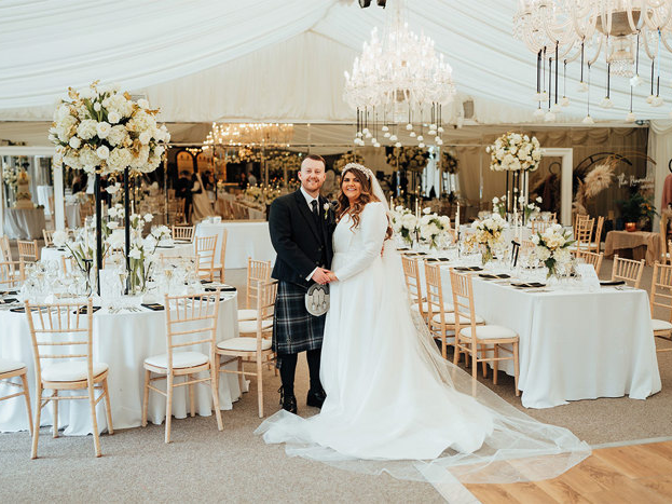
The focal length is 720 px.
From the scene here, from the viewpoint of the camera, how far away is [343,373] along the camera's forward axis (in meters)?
4.98

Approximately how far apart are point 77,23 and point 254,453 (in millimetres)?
4148

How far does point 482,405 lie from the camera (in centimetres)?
523

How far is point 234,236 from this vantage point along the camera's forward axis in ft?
47.1

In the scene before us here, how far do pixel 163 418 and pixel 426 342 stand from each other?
198 cm

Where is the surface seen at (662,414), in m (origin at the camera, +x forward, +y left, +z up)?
(5.34, -2.43, -1.21)

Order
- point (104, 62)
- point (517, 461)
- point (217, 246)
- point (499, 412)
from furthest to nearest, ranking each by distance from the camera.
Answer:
point (217, 246), point (104, 62), point (499, 412), point (517, 461)

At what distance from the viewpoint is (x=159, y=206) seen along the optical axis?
15213 mm

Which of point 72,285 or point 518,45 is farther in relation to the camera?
point 518,45

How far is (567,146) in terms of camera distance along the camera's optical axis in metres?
16.9

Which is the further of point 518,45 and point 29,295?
point 518,45

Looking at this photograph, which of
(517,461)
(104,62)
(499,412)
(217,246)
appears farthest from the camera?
(217,246)

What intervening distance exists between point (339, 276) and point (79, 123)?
2.27m

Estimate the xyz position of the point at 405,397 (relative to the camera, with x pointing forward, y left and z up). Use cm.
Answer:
(478, -46, -96)

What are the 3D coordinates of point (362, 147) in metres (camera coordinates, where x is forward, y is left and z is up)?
(15.91, -0.59, 2.30)

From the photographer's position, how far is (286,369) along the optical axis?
538cm

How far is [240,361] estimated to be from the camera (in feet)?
18.7

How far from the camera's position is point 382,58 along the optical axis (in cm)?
897

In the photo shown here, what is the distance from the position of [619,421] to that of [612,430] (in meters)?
0.22

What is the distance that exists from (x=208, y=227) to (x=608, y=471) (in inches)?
427

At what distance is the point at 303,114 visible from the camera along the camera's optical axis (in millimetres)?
15502

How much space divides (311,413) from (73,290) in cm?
204

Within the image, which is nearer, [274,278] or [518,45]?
[274,278]
